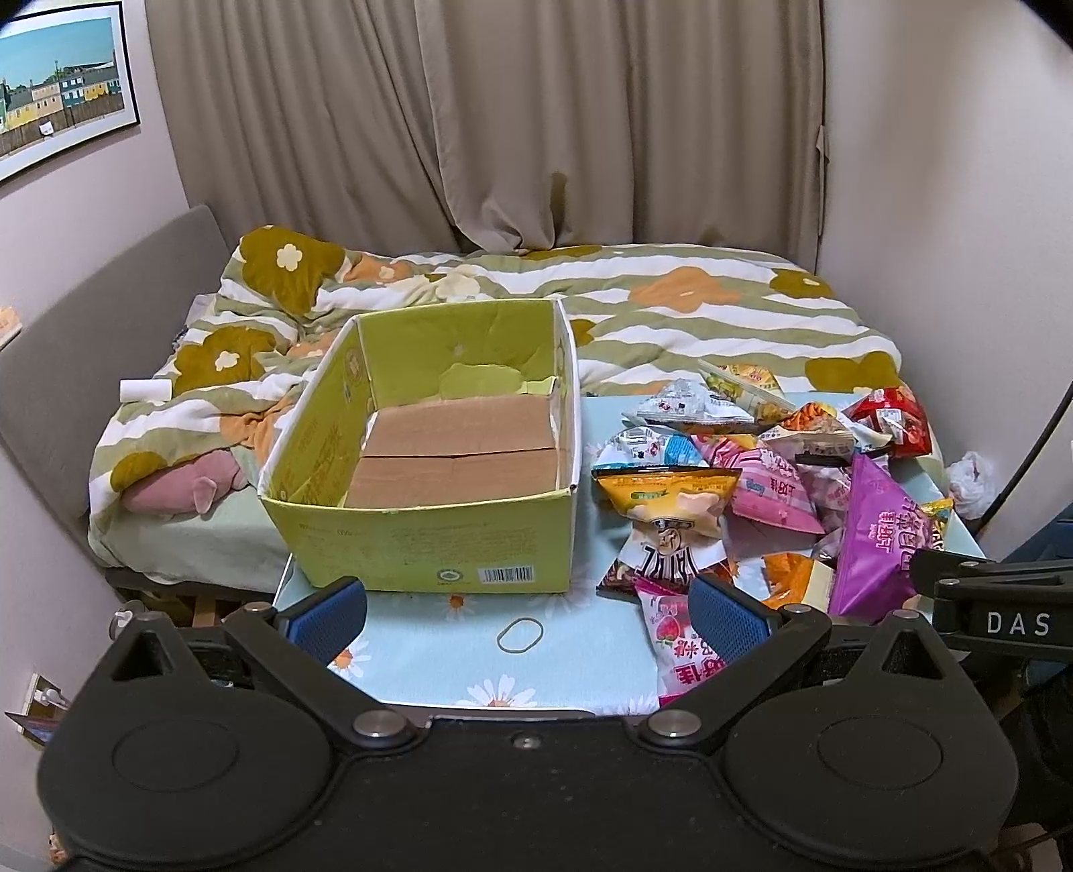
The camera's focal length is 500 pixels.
[request] Which is closest to the camera between the yellow snack bag seen at <664, 498> and the green cardboard box?
[reply] yellow snack bag
[request] Find the depth of the purple snack bag seen at <888, 525>. Give it in cm. A rough figure will do. Just the number.
[reply] 30
[request] how long the yellow snack bag seen at <664, 498> in real life
Give it in cm. A rough figure will do. Just the number.
[reply] 10
